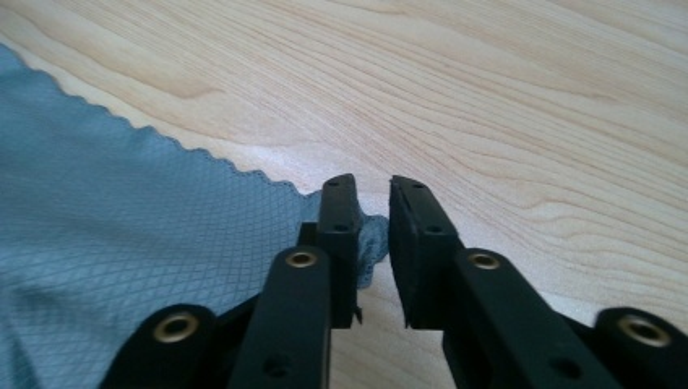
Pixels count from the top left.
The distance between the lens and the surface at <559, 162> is 15.3 cm.
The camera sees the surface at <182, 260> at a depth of 10.8 cm.
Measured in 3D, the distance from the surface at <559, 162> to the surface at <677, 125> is 6.7 cm.
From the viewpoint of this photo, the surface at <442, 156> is 15.2 cm away.
